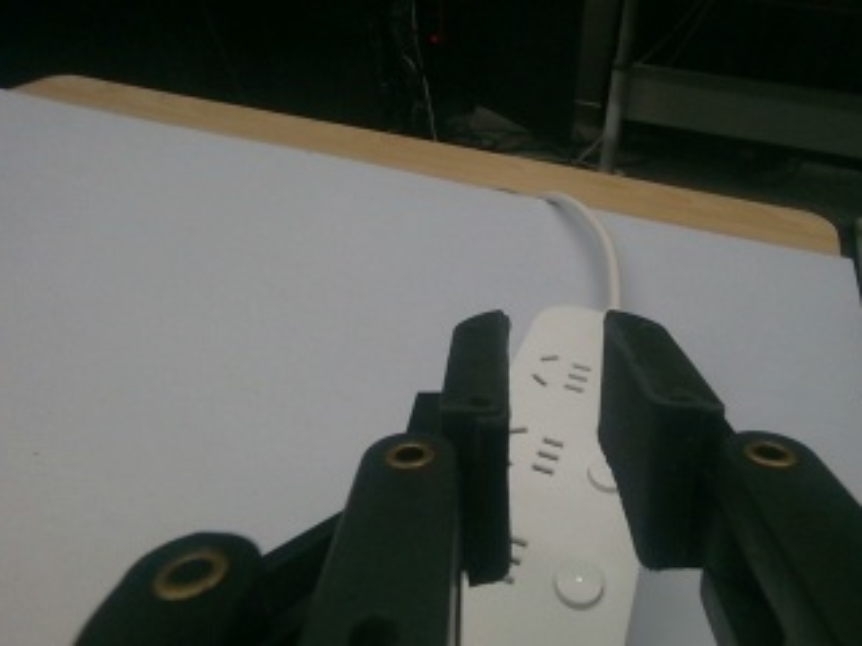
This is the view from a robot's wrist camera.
### Measured side to side, is the round white button located at [577, 582] larger than 3 centimetres?
no

